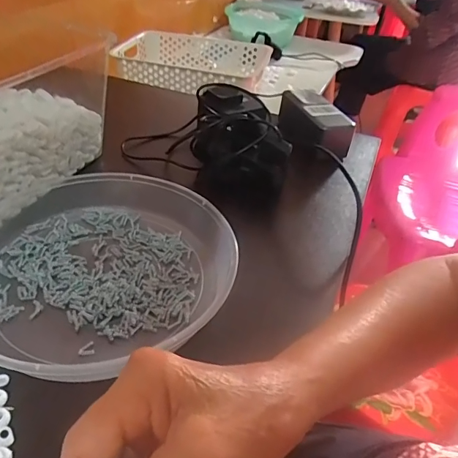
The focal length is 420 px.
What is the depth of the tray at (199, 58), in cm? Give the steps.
Endpoints: (109, 52), (261, 74)
Physical span: about 33.4 cm
Span in pixels = sqrt((261 - 109)^2 + (74 - 52)^2) = 154 px
Depth = focal length * physical span / span in pixels = 420 * 33.4 / 154 = 91.1 cm
